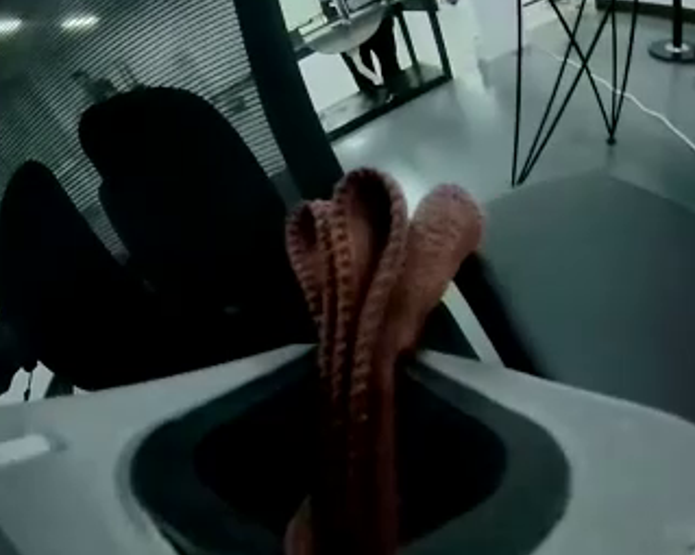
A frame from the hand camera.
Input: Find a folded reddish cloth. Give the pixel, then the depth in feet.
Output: (367, 266), 0.3 feet
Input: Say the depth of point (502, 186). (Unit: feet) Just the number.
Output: 3.3
